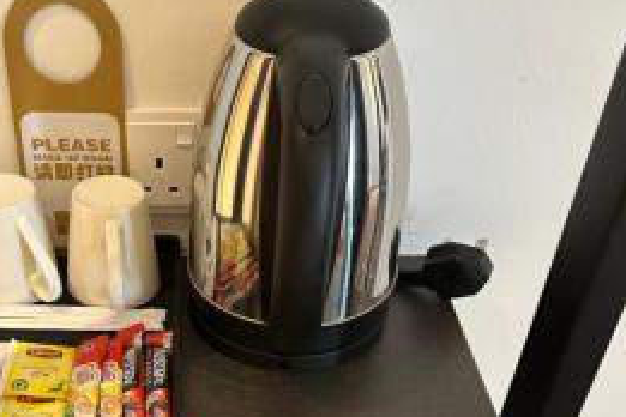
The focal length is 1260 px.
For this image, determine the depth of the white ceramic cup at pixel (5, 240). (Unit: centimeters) 96.6 centimeters
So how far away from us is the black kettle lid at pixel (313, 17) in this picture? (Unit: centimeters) 84.7 centimeters
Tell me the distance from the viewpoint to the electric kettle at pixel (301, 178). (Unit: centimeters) 84.4 centimeters
